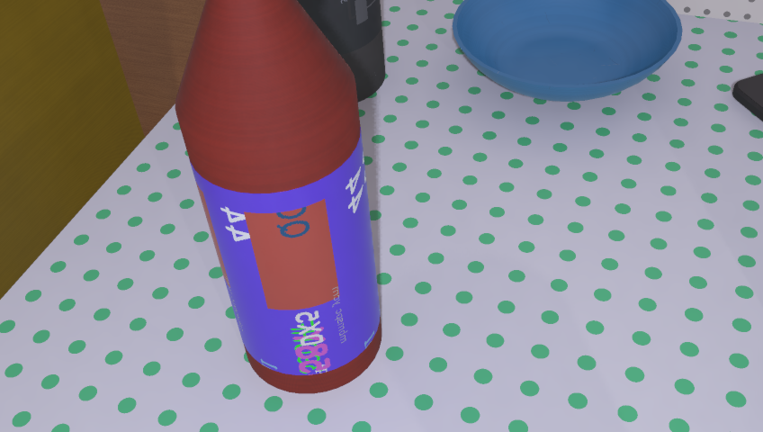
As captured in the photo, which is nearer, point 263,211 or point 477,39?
point 263,211

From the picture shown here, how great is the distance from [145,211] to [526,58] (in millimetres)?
277

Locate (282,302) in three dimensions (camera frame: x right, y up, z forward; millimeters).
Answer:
(-42, -36, 348)

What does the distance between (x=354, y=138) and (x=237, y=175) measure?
0.05 metres

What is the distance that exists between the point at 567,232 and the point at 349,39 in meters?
0.18

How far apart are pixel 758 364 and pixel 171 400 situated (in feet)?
0.91

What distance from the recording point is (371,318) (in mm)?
386

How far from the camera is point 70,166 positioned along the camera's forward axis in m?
0.85

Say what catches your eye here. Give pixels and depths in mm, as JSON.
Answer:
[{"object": "bowl", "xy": [567, 44], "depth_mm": 587}]

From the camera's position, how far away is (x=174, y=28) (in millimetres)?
1982

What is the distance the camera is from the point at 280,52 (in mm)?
284

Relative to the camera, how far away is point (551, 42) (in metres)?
0.59

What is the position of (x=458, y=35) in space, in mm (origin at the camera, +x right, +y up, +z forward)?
(51, 118, 546)

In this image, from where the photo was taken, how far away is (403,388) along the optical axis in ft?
1.28

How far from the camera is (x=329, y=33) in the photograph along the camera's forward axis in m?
0.52

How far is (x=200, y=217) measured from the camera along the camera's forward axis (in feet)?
1.60

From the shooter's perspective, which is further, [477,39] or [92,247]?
[477,39]

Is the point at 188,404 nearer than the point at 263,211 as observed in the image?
No
